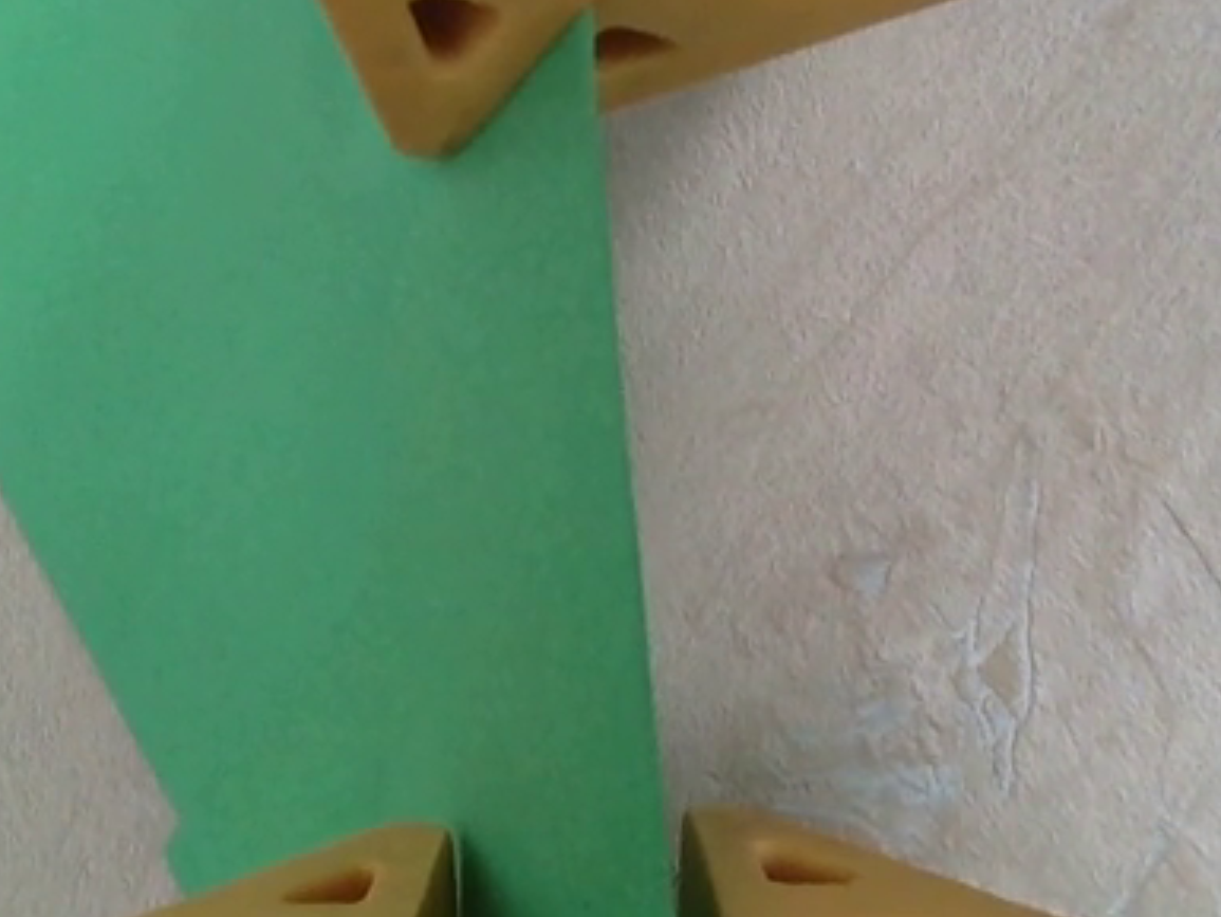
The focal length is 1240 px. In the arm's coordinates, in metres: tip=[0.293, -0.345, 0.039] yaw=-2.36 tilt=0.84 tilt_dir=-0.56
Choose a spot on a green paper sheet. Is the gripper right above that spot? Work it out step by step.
Green paper sheet: pixel (283, 372)
Where the gripper would land: (559, 865)
Gap right in the picture ≈ -0.028 m
Gap up in the picture ≈ 0.044 m
Picture right, in the arm's axes = (cos(yaw), sin(yaw)) = (cos(-2.36), sin(-2.36)) = (-0.710, -0.704)
Picture up, in the arm's axes = (-sin(yaw), cos(yaw)) = (0.704, -0.710)
Move = gap right × picture right + gap up × picture up = -0.028 × (-0.710, -0.704) + 0.044 × (0.704, -0.710) = (0.051, -0.012) m
Target = tip + move = (0.293, -0.345) + (0.051, -0.012) = (0.344, -0.357) m
Distance to move = √(0.051² + (-0.012)²) = 0.052 m
Lined up (within 0.02 m)? 0.052 ≥ 0.02, so no
